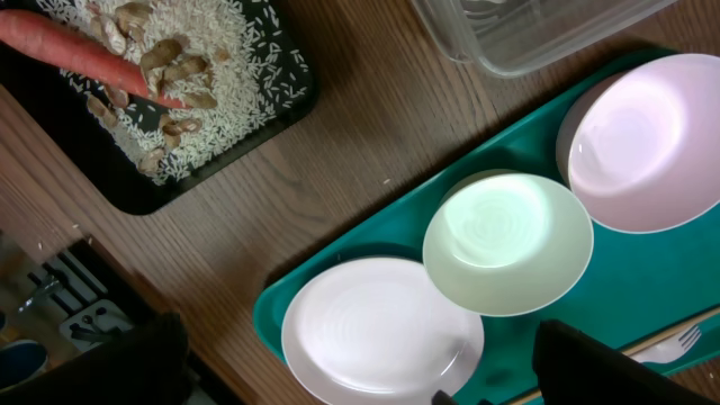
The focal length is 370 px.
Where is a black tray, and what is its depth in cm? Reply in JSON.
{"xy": [30, 79], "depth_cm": 27.2}
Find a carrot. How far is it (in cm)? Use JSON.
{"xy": [30, 33], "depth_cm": 24.7}
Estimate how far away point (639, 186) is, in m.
0.286
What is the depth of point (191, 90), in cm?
26.6
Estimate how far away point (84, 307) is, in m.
0.329
